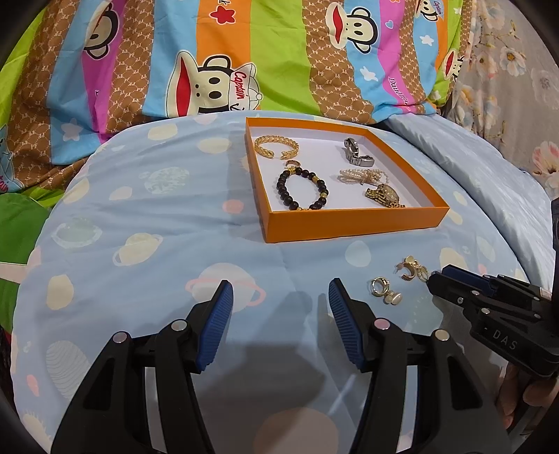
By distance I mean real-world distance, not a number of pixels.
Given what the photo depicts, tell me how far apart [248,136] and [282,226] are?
0.154 m

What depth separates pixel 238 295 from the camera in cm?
13.2

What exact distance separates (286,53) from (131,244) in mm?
521

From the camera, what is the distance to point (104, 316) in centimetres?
10.0

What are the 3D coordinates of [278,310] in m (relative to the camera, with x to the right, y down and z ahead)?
(-0.001, 0.053, 0.129)

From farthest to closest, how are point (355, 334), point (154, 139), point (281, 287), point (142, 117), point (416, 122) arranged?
point (416, 122)
point (142, 117)
point (154, 139)
point (281, 287)
point (355, 334)

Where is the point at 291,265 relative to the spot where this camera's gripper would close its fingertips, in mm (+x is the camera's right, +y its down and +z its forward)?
(9, -7, 22)

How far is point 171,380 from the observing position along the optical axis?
47mm

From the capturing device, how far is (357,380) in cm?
9.9

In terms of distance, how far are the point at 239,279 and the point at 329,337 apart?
0.070m

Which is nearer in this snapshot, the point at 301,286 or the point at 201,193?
the point at 301,286

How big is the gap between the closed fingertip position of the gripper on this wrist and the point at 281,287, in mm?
12

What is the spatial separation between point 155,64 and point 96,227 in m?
0.425

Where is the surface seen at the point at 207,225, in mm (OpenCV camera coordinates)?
(-59, -1, 170)

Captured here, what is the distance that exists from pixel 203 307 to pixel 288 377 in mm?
63

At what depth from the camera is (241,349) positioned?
4.27 inches

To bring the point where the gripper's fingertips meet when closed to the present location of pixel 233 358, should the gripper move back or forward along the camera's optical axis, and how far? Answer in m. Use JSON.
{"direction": "back", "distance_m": 0.027}

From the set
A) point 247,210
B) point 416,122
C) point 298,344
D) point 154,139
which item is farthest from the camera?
point 416,122

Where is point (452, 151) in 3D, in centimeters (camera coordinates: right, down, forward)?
(41.5, -18.0, 36.7)

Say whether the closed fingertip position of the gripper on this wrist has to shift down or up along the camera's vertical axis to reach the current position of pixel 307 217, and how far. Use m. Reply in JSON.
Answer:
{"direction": "up", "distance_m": 0.041}

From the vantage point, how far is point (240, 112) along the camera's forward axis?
14.29 inches

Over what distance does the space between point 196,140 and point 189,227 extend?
16.5 cm

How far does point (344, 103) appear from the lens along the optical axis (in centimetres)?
45.4

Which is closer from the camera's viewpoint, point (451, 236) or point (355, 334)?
point (355, 334)

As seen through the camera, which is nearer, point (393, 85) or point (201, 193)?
point (201, 193)

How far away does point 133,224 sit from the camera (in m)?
0.158

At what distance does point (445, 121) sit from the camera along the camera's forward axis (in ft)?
2.148
